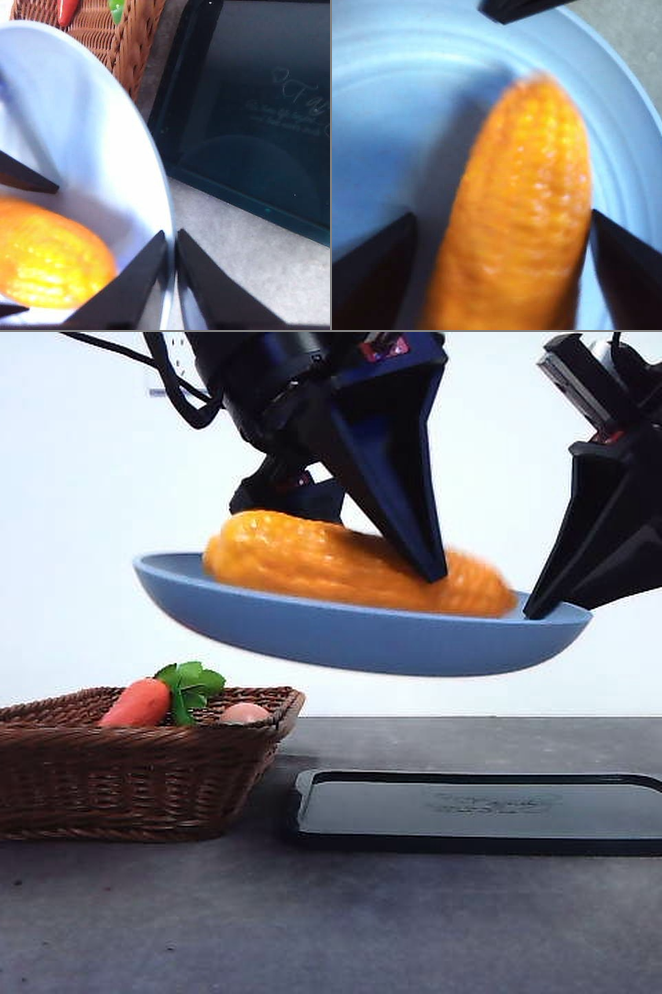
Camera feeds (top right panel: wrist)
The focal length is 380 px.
* **the blurred corn located at (518, 206) sideways correction (centimetres; positive means right):** 0.3
* **the plate located at (332, 97) sideways correction (centimetres; use signs: + is right):** -5.8
* **axial distance tip to the plate located at (332, 97) (centimetres):** 1.7
* **the blurred corn located at (518, 206) depth from viewpoint (centimetres):** 10.7
* **vertical error from the tool axis to the plate located at (332, 97), wrist view (centimetres; positive means down):** -3.7
